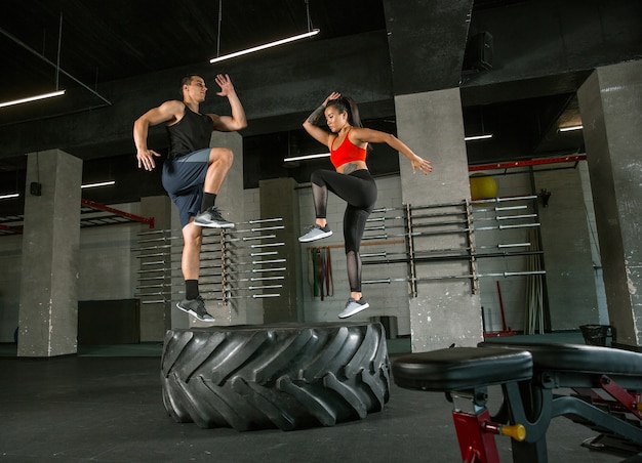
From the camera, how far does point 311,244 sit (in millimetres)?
9781

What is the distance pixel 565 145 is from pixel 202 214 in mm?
7967

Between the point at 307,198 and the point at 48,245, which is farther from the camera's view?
the point at 307,198

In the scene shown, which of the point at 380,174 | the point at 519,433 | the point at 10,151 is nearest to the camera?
the point at 519,433

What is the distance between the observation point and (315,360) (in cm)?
190

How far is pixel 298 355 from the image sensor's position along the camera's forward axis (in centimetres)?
191

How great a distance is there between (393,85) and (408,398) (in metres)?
3.98

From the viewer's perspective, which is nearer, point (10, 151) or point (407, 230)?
point (407, 230)

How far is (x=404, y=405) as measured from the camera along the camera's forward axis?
242 centimetres

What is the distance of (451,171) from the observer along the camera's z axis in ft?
17.0

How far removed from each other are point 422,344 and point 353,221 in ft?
9.29

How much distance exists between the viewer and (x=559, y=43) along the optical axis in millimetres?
5207

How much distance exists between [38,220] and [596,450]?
25.0ft

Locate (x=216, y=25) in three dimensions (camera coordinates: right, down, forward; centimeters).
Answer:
(-131, -260, 558)

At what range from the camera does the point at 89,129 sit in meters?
6.71

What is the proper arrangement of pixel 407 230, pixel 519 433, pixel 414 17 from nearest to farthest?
pixel 519 433, pixel 414 17, pixel 407 230

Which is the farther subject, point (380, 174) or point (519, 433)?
point (380, 174)

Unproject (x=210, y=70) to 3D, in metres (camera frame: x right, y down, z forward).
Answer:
(-1.56, -2.28, 6.27)

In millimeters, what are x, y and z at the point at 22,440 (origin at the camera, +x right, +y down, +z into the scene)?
(-1298, 911, 1928)

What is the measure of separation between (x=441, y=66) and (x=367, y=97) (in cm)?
103

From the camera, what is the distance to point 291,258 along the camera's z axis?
30.6 ft

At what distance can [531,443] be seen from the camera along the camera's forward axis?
3.39ft

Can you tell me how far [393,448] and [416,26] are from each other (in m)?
3.93
